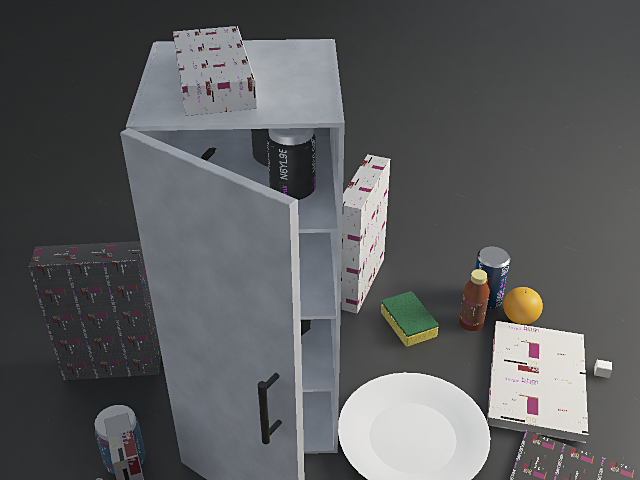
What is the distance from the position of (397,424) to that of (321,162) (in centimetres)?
51.4

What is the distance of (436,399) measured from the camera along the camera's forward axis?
1.409 m

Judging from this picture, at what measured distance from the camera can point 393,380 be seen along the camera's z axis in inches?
56.36

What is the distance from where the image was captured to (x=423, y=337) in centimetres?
153.0

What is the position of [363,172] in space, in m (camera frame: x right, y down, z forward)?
(0.087, -0.135, 1.533)

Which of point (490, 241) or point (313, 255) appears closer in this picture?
point (313, 255)

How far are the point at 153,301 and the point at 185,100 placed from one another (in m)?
0.303

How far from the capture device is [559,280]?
168.3 cm

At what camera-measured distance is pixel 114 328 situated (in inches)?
54.57

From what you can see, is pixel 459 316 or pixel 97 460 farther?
pixel 459 316

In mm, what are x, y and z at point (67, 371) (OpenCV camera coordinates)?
(-474, 247, 1444)

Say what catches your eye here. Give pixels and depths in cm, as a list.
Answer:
- bottle (474, 302): 151.3 cm
- plate (413, 430): 136.2 cm

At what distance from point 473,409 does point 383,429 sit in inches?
6.54

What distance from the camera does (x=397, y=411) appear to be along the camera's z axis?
4.576 feet

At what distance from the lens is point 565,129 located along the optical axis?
2.196 metres

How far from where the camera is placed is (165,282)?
1.030 metres

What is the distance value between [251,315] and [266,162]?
0.282m

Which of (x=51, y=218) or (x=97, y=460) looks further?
(x=51, y=218)
